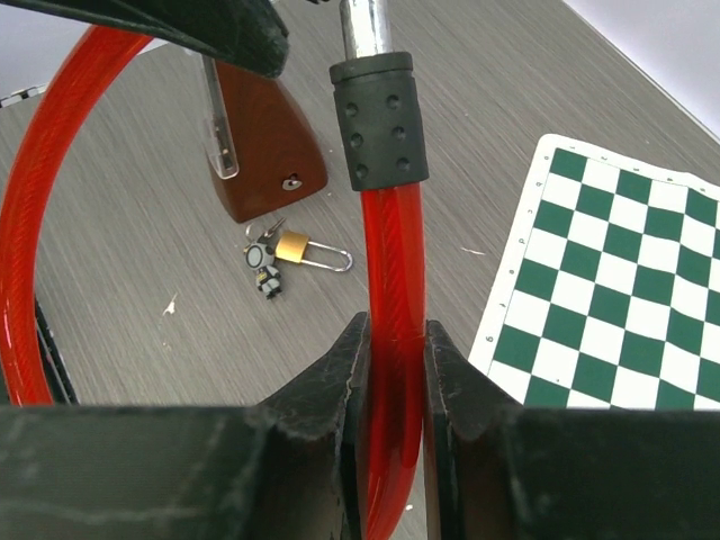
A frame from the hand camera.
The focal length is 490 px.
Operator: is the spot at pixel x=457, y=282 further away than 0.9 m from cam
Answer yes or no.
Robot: no
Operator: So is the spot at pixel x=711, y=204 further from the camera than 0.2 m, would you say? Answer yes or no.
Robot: yes
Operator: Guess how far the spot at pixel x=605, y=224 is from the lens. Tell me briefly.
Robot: Roughly 0.486 m from the viewpoint.
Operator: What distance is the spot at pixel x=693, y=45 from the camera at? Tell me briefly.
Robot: 0.516 m from the camera.
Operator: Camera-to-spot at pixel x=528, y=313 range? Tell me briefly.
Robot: Maybe 0.450 m.
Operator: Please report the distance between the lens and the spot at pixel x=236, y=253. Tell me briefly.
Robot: The camera is 0.493 m from the spot at pixel x=236, y=253.
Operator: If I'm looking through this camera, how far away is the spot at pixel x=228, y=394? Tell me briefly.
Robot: About 0.436 m.
